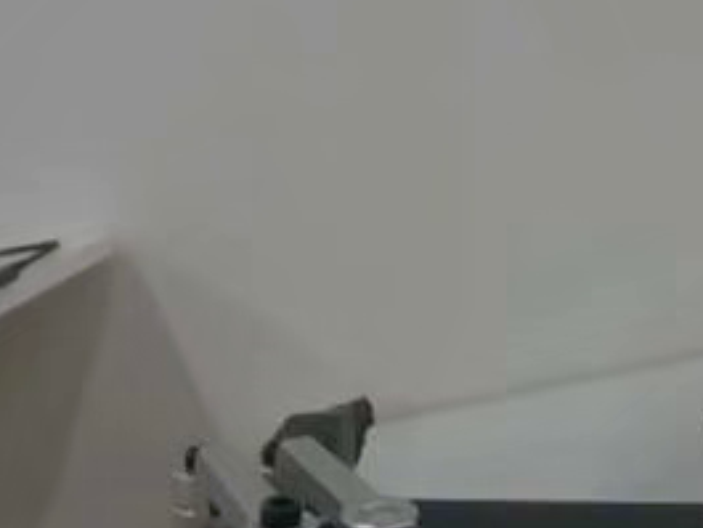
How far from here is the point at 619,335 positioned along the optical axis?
0.707 meters

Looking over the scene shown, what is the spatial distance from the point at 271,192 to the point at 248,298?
94 mm

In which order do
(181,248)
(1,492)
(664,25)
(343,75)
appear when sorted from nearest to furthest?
1. (664,25)
2. (343,75)
3. (181,248)
4. (1,492)

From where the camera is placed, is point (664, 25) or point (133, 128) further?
point (133, 128)

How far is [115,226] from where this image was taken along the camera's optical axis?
76.9 centimetres

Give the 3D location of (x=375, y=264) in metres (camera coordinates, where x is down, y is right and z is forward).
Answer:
(-0.001, 0.022, 0.734)

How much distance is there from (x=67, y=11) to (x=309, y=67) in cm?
19.6

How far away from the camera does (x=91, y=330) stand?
79.8 centimetres

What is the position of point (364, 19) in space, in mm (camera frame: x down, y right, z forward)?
(-191, 11, 682)

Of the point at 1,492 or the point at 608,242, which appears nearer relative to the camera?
the point at 608,242

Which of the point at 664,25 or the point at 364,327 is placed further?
the point at 364,327

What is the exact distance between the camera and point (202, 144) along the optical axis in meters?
0.735

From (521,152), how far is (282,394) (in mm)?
293

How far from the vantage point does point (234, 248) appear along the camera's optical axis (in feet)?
2.472

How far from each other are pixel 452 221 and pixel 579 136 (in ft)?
0.408

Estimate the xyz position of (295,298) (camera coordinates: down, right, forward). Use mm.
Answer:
(28, -43, 755)

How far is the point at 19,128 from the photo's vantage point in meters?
0.761

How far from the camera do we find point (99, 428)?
823mm

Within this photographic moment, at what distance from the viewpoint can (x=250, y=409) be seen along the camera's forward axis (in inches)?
31.15

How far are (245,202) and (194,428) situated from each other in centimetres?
20.9

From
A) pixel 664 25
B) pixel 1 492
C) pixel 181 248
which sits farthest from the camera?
pixel 1 492

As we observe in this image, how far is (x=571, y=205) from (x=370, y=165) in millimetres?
166

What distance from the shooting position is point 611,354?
711mm
